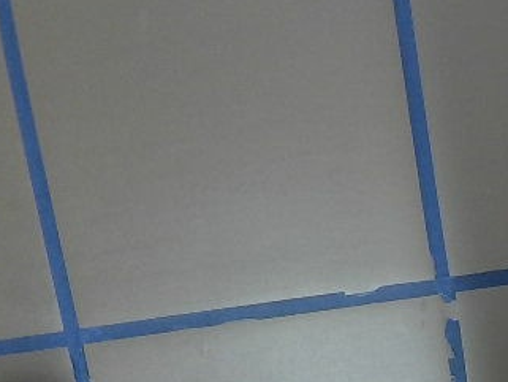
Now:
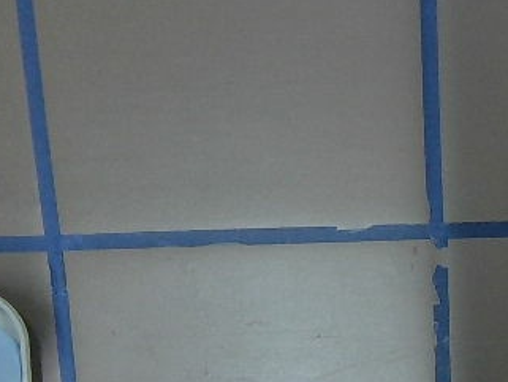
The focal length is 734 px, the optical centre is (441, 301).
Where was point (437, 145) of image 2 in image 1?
[435, 201]
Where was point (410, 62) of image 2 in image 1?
[400, 124]
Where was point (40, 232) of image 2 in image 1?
[59, 328]
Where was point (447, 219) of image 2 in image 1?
[452, 273]
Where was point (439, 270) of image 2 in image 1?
[450, 323]
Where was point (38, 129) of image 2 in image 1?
[49, 229]
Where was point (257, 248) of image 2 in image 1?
[269, 321]
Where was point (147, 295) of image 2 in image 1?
[168, 379]
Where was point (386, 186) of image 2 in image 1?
[389, 247]
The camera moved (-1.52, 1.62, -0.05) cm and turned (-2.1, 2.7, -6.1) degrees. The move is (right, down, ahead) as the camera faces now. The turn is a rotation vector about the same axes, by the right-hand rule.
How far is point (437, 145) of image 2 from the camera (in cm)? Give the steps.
In image 1: (435, 201)
Lens distortion: small
Without the rotation = (435, 201) rotated by (2.1, -2.7, 6.1) degrees = (412, 171)
Shift in y = 171 - 145 = 26 px
Pixels from centre = 171 - 301 = -130 px
Depth = (focal length × move down - pixels from centre × move ahead) / shift = (734 × 1.62 - (-130) × (-0.05)) / 26 = (1189.08 - 6.5) / 26 = 1182.58 / 26 = 45.5 cm
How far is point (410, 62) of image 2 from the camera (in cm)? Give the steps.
In image 1: (400, 124)
Lens distortion: small
Without the rotation = (400, 124) rotated by (2.1, -2.7, 6.1) degrees = (385, 89)
Shift in y = 89 - 62 = 27 px
Pixels from centre = 89 - 301 = -212 px
Depth = (focal length × move down - pixels from centre × move ahead) / shift = (734 × 1.62 - (-212) × (-0.05)) / 27 = (1189.08 - 10.6) / 27 = 1178.48 / 27 = 43.6 cm
